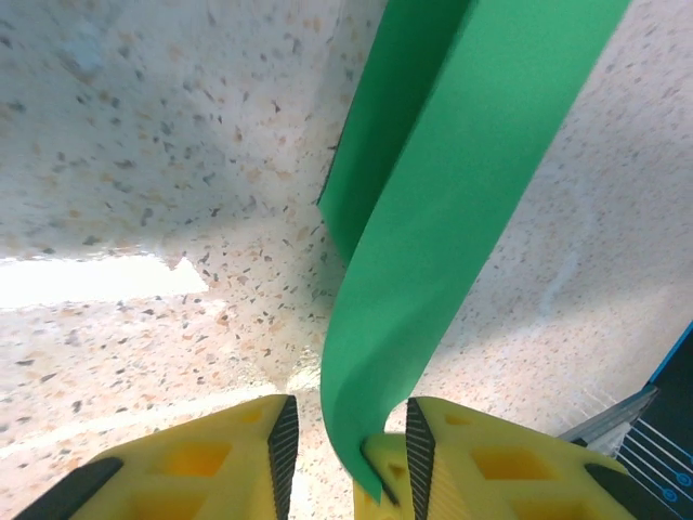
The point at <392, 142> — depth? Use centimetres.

13

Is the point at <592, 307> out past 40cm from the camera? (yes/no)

No.

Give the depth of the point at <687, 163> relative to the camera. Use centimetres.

27

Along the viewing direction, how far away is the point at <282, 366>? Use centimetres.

16

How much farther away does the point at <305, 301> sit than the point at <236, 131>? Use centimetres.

4

